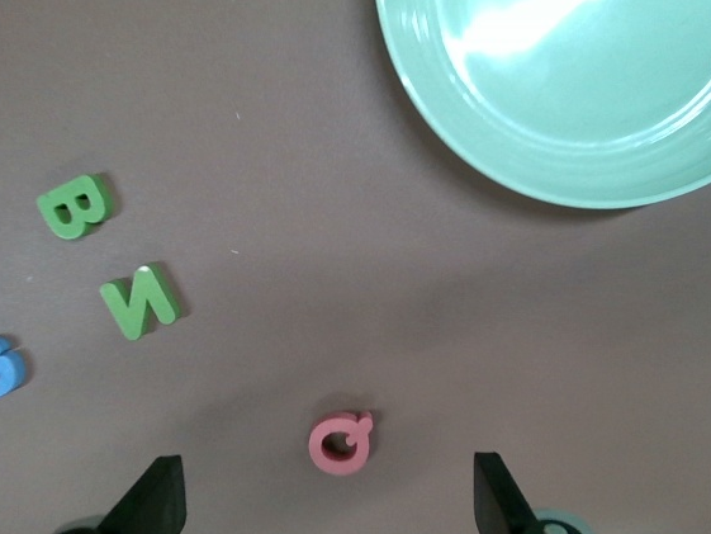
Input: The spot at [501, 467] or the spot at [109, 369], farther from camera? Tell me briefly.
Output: I'd go with the spot at [109, 369].
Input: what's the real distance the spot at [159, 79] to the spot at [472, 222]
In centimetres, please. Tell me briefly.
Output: Close to 16.4 centimeters.
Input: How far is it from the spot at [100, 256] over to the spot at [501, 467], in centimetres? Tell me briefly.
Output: The distance is about 21.4 centimeters.
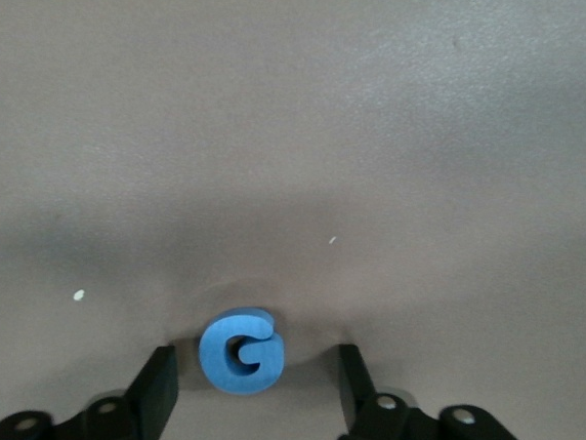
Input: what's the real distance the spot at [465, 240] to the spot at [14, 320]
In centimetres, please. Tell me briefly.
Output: Close to 17.9 centimeters.
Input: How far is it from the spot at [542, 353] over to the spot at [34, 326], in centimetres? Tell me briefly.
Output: The distance is about 19.9 centimeters.
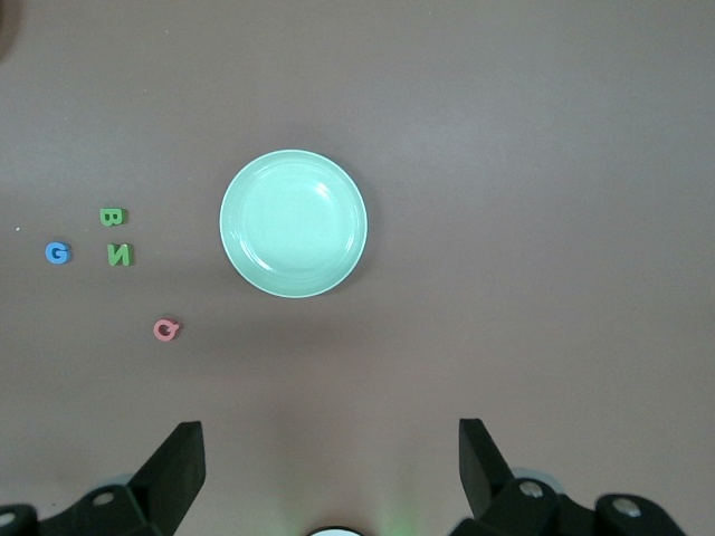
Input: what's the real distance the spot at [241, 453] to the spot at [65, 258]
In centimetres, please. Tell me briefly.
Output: Close to 39.0 centimeters.
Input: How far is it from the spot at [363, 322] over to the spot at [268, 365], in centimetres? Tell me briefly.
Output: The distance is about 15.7 centimeters.
